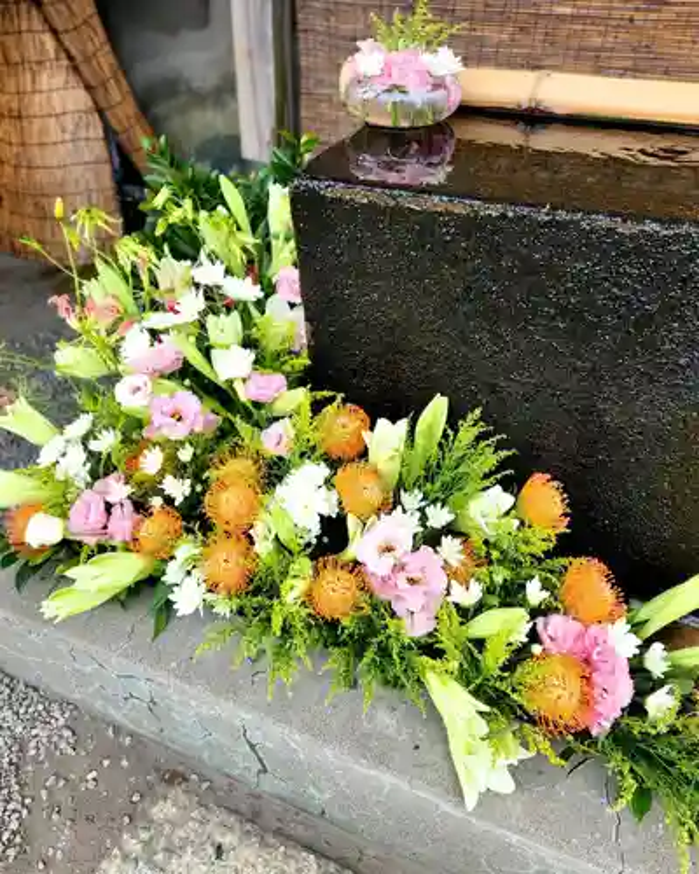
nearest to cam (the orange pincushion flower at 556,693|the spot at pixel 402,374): orange pincushion flower at 556,693
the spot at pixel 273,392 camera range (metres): 1.54
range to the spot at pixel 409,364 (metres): 1.56
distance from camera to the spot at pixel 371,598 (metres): 1.43
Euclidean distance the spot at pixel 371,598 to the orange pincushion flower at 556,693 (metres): 0.24
